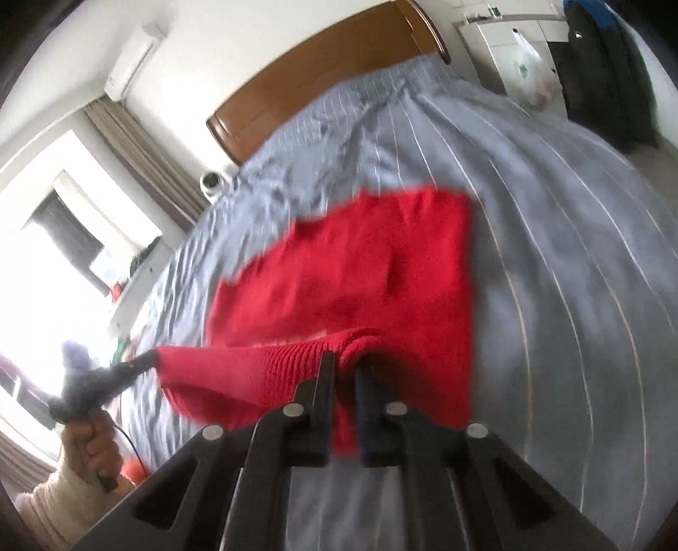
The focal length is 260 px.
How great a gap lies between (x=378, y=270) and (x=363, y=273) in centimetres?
2.0

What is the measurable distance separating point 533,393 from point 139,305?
2555 mm

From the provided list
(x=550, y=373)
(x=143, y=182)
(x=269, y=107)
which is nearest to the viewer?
(x=550, y=373)

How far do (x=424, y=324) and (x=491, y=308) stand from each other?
0.058 meters

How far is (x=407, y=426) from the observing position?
2.65 inches

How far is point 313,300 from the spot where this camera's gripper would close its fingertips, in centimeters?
17.0

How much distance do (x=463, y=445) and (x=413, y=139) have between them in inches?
22.30

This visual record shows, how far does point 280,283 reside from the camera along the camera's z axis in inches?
13.90

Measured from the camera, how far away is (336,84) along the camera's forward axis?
128.0cm

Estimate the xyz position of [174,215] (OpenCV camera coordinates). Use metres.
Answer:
(-1.713, -0.771, 2.168)

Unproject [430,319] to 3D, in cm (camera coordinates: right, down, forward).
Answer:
(7.2, 2.3, 20.7)

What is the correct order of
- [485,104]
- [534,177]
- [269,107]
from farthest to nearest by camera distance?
[269,107], [485,104], [534,177]

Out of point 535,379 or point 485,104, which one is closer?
point 535,379

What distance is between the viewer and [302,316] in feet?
0.943

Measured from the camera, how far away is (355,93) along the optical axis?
1057 mm

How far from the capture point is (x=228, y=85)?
1426 mm

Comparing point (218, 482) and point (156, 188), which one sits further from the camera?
point (156, 188)

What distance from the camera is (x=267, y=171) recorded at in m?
1.092

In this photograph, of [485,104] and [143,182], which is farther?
[143,182]

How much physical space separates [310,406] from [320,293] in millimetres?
218

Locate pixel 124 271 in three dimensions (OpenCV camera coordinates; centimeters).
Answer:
(-238.3, -21.8, 210.4)

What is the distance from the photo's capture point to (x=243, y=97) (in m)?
1.430

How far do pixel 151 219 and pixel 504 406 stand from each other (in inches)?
111.76

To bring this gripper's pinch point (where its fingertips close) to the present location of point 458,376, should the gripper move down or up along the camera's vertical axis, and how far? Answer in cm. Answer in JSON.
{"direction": "down", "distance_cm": 2.4}

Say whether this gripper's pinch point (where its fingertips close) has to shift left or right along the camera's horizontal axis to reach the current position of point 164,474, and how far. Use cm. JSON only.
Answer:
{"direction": "left", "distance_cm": 4.9}

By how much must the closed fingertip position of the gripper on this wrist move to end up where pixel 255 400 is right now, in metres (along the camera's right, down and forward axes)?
(-0.055, 0.032, 0.017)

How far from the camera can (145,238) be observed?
7.110 ft
